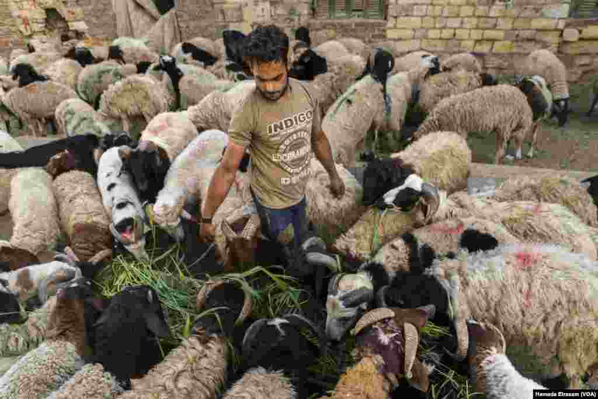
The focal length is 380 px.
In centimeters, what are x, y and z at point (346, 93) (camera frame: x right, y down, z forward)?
(79, -179, 641)

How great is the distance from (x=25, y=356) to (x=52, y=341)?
0.18 meters

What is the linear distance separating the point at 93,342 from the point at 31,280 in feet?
3.72

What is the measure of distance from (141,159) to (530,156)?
6519 millimetres

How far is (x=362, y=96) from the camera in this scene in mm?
6324

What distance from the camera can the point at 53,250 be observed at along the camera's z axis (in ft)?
13.9

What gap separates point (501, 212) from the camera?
3666 mm

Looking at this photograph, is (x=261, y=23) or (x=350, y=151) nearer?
(x=350, y=151)

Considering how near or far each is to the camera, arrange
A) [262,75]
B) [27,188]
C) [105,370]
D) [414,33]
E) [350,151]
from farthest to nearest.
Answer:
[414,33] > [350,151] > [27,188] > [105,370] > [262,75]

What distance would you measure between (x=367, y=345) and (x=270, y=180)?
4.29ft

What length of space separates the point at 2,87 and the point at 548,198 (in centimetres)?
1106

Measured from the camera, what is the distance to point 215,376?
275 centimetres

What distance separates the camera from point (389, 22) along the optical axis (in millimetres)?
9242

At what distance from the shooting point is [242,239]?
3246 millimetres

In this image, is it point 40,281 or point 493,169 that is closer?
point 40,281

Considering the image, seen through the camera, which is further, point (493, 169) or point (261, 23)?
point (261, 23)

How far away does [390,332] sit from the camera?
2.54 m

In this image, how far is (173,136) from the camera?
544cm

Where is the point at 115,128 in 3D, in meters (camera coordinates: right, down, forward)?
(-3.38, -1.30, 7.02)

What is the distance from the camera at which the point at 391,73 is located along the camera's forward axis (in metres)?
8.10

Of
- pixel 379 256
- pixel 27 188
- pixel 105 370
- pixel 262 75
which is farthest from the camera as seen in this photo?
pixel 27 188

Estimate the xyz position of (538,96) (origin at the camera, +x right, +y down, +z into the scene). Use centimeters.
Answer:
(401, -172, 639)

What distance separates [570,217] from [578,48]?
744 cm
